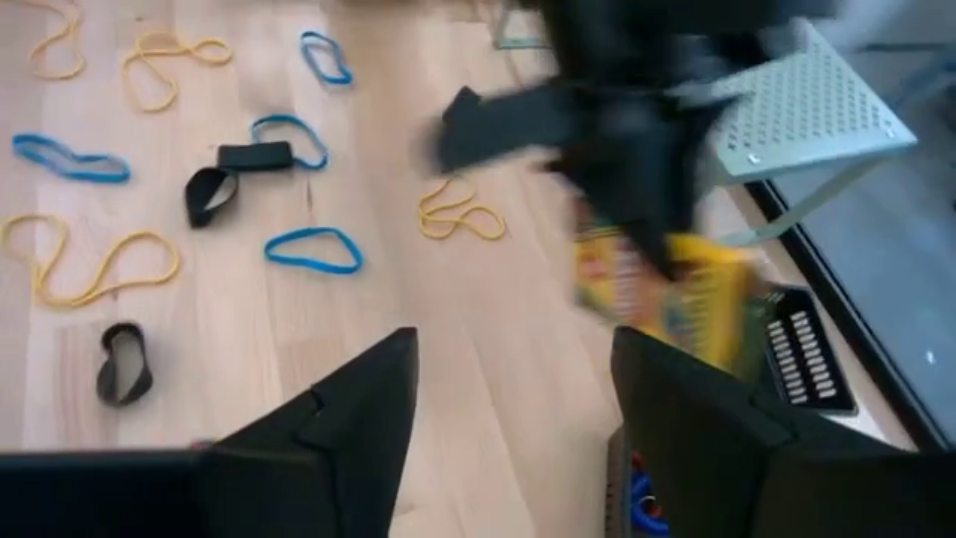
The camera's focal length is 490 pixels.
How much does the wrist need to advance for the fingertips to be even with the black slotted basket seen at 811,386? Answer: 25.4 cm
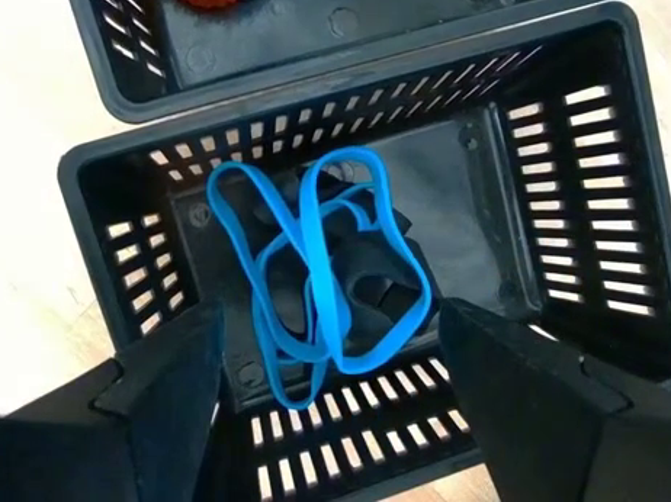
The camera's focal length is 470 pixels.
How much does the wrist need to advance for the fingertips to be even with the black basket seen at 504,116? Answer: 8.3 cm
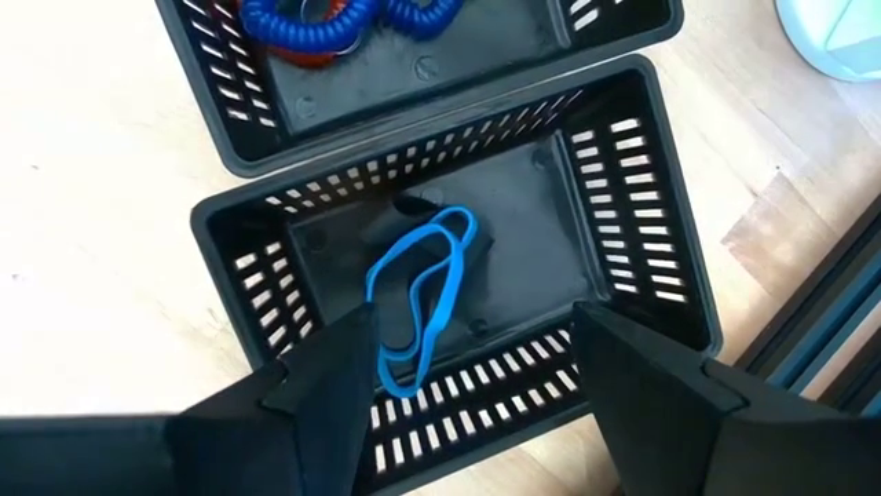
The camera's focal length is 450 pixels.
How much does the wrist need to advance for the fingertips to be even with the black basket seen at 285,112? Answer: 9.2 cm
